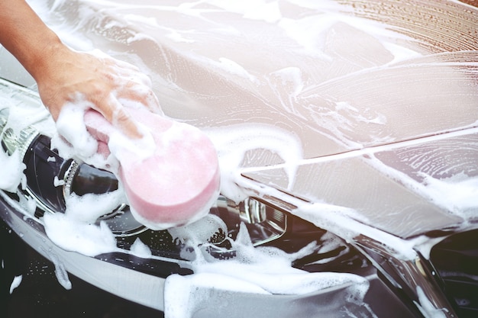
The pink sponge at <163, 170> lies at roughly 0.797m from the camera.
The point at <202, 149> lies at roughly 0.814m from the camera.
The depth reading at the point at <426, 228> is 0.776m.
